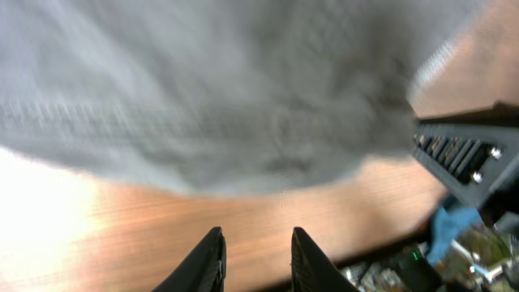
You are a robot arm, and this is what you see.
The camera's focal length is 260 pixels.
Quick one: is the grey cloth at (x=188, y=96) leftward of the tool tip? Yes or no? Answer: yes
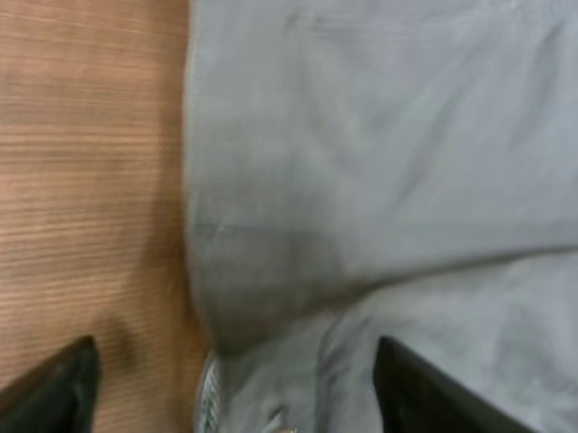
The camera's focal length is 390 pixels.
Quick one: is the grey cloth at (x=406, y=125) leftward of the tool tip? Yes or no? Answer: no
